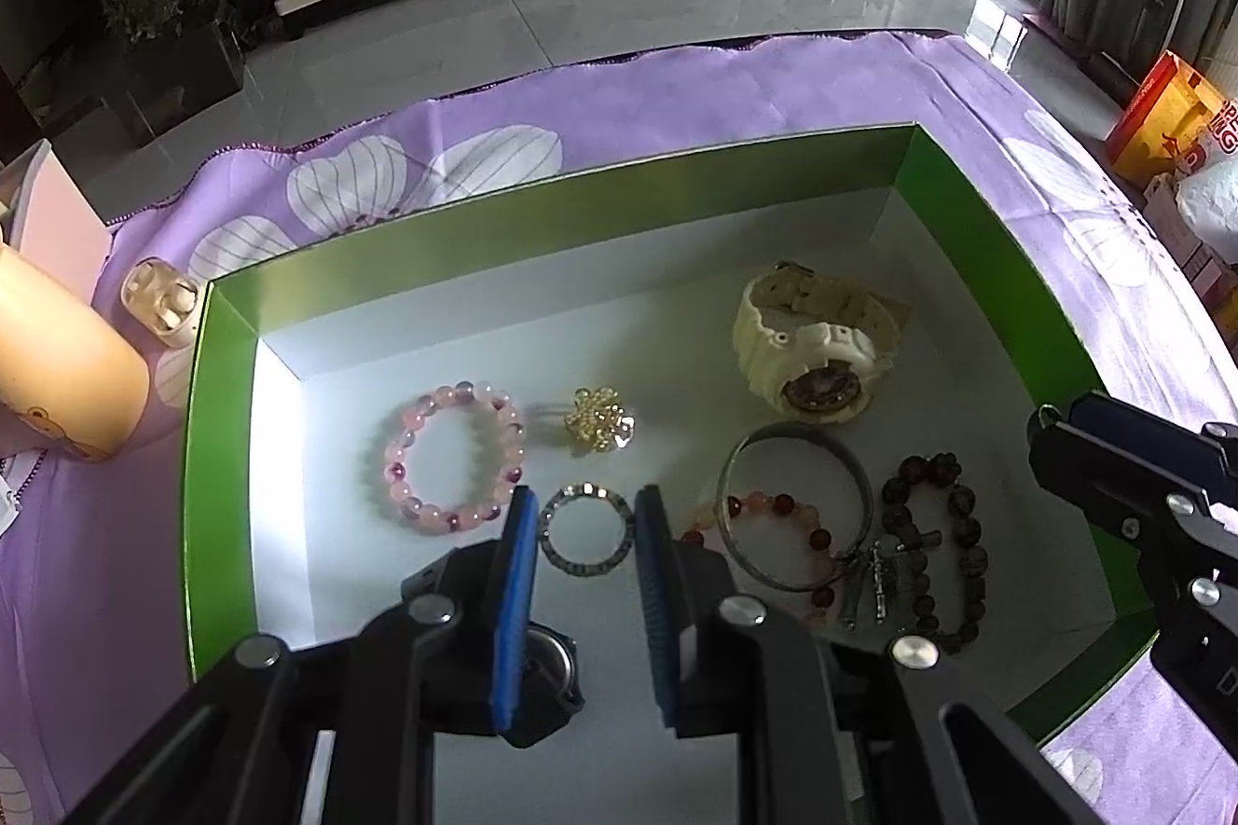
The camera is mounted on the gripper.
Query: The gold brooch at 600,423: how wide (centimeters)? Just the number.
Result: 2.3
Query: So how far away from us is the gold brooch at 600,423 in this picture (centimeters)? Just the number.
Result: 20.4
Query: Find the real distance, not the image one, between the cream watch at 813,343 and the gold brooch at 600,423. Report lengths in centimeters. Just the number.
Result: 7.9
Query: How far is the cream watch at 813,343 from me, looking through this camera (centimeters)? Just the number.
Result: 17.6
